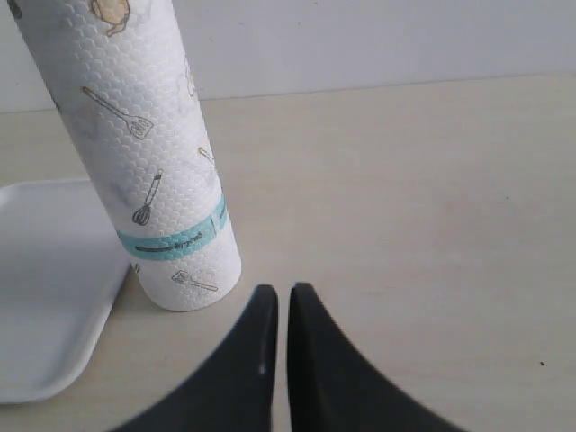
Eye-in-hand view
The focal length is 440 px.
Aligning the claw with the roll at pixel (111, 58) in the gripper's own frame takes 9 cm left and 6 cm up.
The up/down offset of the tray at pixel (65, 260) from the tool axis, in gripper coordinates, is 12 cm down.
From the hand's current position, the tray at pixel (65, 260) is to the left.
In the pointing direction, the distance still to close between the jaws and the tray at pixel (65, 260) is 26 cm.
